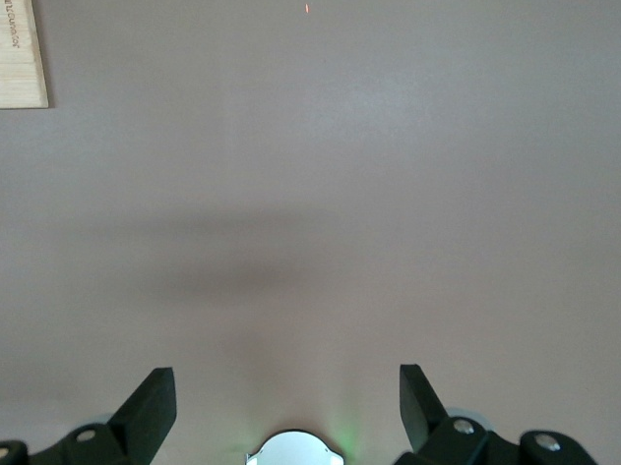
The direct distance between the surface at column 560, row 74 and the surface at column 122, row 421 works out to 710 mm.
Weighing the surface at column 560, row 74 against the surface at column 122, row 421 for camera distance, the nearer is the surface at column 122, row 421.
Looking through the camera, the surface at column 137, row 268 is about 659 mm away.
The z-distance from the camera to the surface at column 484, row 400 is 711 mm.
